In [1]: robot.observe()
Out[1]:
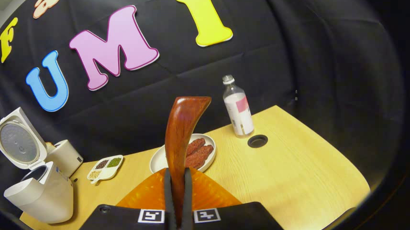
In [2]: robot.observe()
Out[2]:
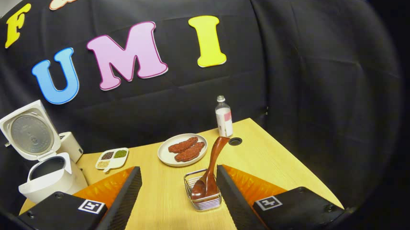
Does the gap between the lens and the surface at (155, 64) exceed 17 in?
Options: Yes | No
Yes
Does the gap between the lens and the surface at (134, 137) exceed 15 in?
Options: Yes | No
Yes
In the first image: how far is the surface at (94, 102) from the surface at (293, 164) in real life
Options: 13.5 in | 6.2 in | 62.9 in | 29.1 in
29.1 in
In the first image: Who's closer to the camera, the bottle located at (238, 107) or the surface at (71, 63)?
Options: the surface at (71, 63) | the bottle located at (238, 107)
the bottle located at (238, 107)
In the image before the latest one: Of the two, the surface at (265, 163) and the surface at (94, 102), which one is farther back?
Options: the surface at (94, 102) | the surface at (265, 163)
the surface at (94, 102)
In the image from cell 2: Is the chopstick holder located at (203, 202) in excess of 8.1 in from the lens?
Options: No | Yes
Yes
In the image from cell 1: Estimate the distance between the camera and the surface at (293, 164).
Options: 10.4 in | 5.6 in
10.4 in
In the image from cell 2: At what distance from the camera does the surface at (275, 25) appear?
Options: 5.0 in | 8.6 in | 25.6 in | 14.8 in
25.6 in
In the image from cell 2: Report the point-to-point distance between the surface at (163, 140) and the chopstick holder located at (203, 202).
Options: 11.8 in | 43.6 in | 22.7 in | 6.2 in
22.7 in
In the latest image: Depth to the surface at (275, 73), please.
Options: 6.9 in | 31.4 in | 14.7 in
31.4 in
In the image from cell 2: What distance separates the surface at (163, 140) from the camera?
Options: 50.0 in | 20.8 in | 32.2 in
32.2 in
